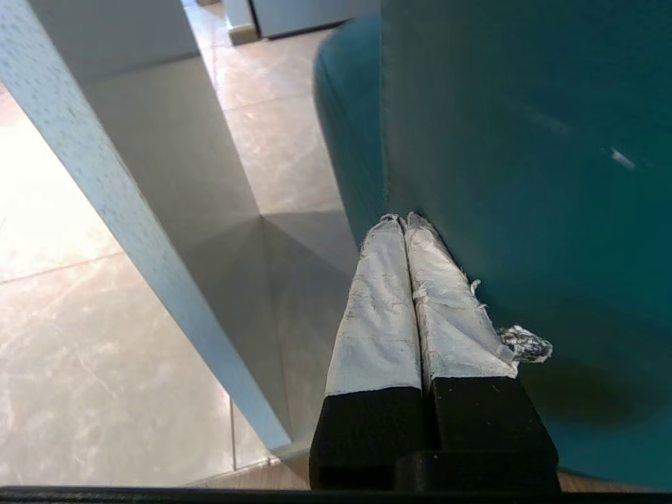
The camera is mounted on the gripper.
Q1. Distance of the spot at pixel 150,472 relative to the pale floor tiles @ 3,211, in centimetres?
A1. Looks like 104 cm.

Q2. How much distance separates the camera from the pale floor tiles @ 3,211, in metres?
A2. Depth: 1.41 m.

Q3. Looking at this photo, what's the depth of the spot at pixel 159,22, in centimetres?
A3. Looks like 64 cm.

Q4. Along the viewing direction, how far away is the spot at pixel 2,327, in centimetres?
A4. I'd estimate 108 cm.

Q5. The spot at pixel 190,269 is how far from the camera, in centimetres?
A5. Estimated at 47 cm.

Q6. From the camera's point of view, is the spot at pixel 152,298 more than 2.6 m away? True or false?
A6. false

